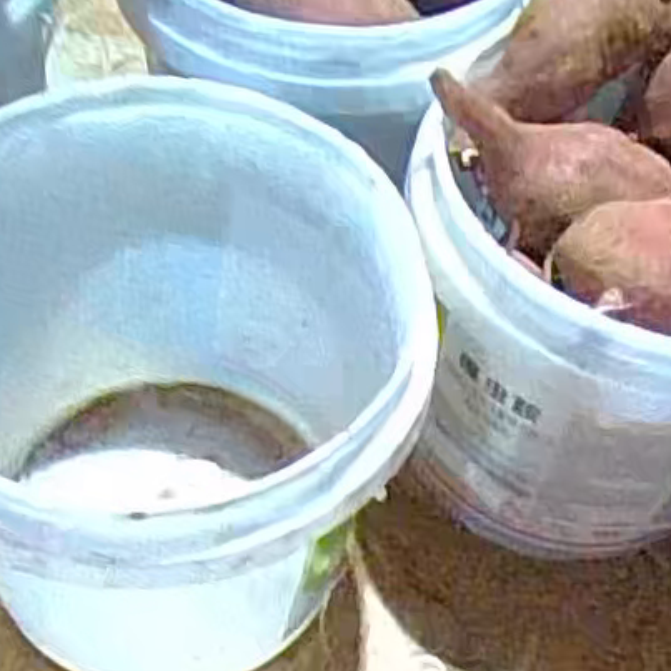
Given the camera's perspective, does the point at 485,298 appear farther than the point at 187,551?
Yes

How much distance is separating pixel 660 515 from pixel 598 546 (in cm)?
4.3

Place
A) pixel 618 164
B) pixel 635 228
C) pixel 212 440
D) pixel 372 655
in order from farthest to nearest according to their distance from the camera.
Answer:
1. pixel 212 440
2. pixel 372 655
3. pixel 618 164
4. pixel 635 228

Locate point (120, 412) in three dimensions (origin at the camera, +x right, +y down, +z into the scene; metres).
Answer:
(-0.116, 0.041, 0.574)

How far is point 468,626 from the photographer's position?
0.52m

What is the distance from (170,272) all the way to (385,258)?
0.14 meters

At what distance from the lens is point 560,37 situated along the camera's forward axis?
1.478ft

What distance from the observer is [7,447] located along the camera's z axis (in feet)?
1.79

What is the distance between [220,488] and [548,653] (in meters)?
0.18

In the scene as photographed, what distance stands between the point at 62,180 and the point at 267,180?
0.09 m

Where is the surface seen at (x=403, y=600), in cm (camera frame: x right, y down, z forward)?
(3.4, 13.0, 52.2)

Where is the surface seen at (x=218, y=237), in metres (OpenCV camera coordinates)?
(-0.055, -0.046, 0.510)

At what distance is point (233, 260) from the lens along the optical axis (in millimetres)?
518

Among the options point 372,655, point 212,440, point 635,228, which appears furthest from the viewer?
point 212,440

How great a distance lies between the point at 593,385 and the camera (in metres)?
0.40

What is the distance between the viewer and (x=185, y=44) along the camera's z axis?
49.9cm

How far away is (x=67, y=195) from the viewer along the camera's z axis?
0.48 metres

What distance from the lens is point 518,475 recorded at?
18.92 inches

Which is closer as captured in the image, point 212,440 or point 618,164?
point 618,164

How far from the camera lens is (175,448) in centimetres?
56.3

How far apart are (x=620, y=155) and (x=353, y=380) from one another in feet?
0.50

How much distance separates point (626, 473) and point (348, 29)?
22.6cm
